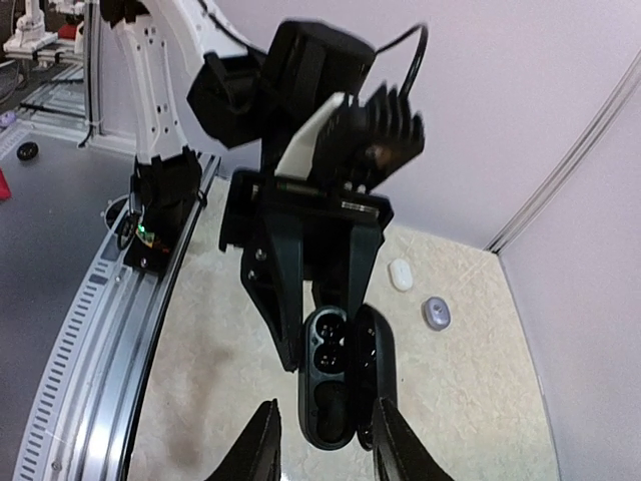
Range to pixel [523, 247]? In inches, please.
approx. 29.6 inches
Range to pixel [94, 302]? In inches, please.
approx. 15.6 inches
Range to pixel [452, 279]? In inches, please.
approx. 26.9 inches
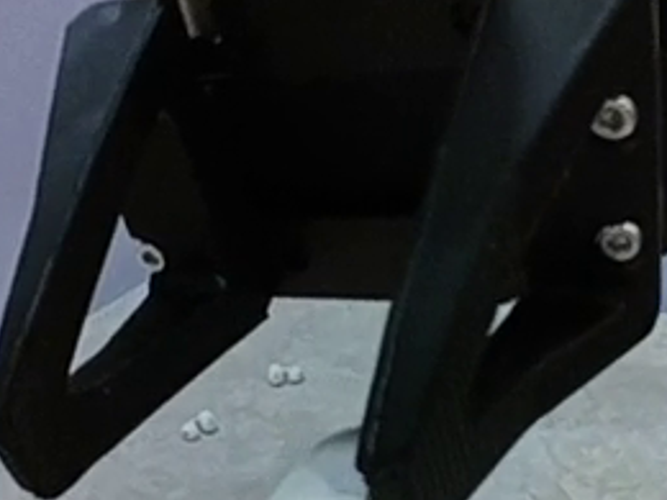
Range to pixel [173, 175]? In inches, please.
approx. 5.9 inches
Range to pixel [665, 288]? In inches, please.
approx. 32.4 inches
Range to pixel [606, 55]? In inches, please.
approx. 4.2 inches
